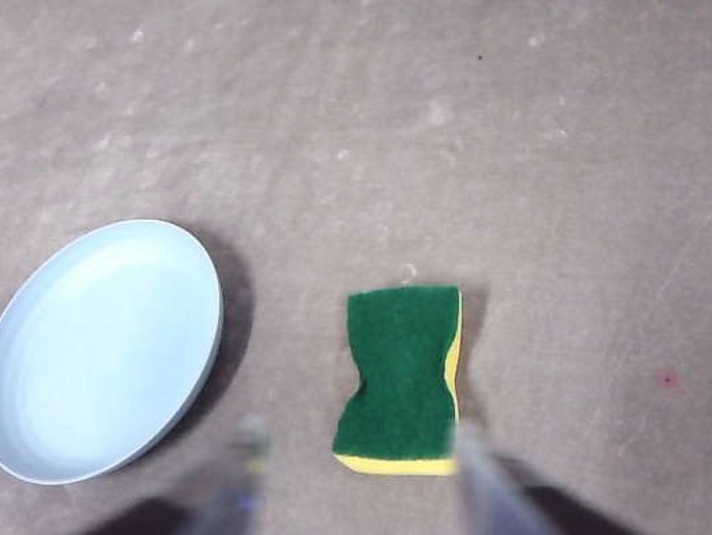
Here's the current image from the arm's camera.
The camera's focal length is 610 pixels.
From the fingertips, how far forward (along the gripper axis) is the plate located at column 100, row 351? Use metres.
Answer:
approx. 0.311m
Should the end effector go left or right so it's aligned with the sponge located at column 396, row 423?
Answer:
right
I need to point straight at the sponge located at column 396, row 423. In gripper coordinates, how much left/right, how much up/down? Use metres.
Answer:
0.018m to the right, 0.092m down
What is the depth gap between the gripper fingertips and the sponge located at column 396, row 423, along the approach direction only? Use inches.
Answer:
approx. 6.7in
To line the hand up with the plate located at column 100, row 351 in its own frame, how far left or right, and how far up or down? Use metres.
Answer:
0.194m to the left, 0.112m down
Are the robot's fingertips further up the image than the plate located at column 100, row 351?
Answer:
no
